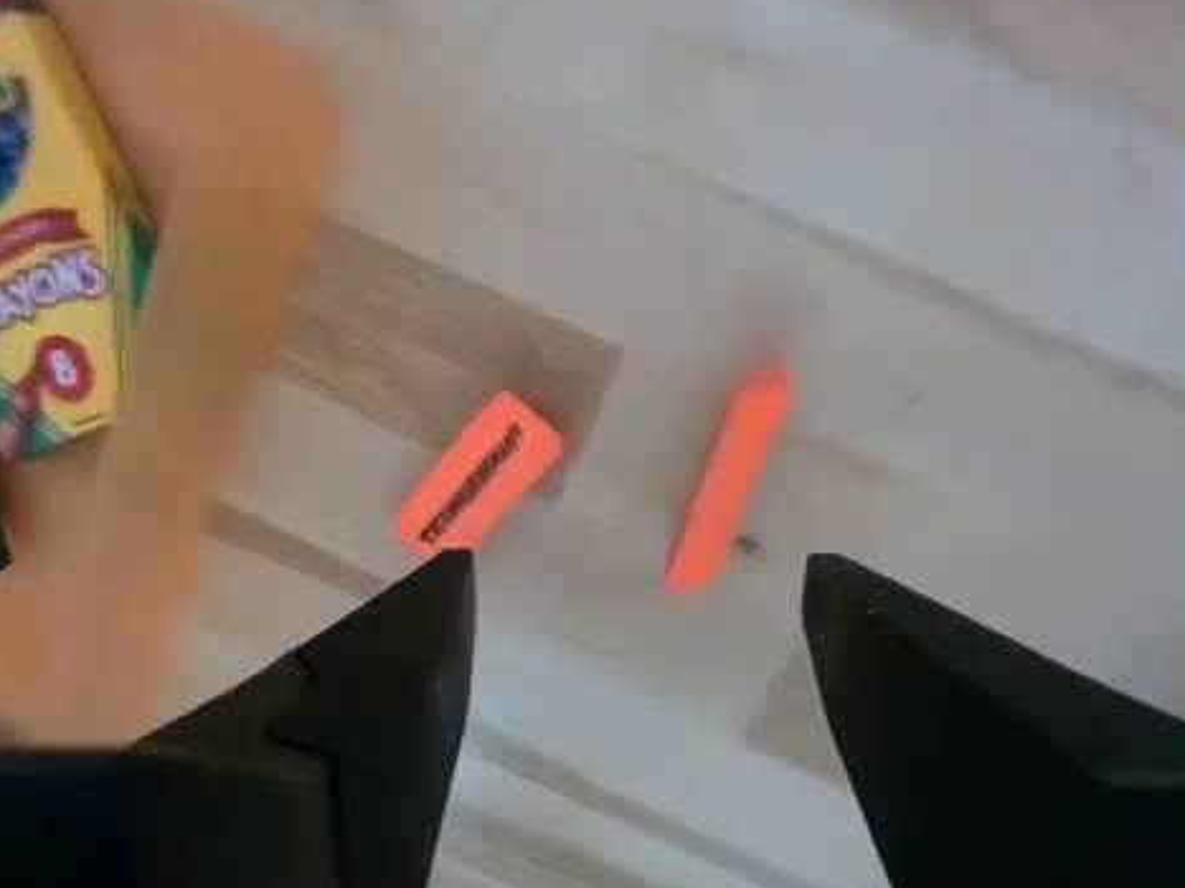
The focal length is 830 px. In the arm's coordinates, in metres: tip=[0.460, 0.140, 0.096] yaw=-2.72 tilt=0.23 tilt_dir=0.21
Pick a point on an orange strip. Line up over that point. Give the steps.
Orange strip: at (757, 412)
Where the gripper would land: (698, 396)
Offset right in the image: about 0.015 m
Offset up in the image: about -0.001 m
Image right, in the arm's axes = (cos(yaw), sin(yaw)) = (cos(-2.72), sin(-2.72)) = (-0.912, -0.409)
Image up, in the arm's axes = (-sin(yaw), cos(yaw)) = (0.409, -0.912)
Move = offset right * image right + offset up * image up = 0.015 * (-0.912, -0.409) + (-0.001) * (0.409, -0.912) = (-0.014, -0.005) m
Goal = tip + move = (0.460, 0.140) + (-0.014, -0.005) = (0.446, 0.135) m
Distance to move = sqrt((-0.014)^2 + (-0.005)^2) = 0.015 m
Lined up before the move (within 0.02 m)? 0.015 < 0.02, so yes
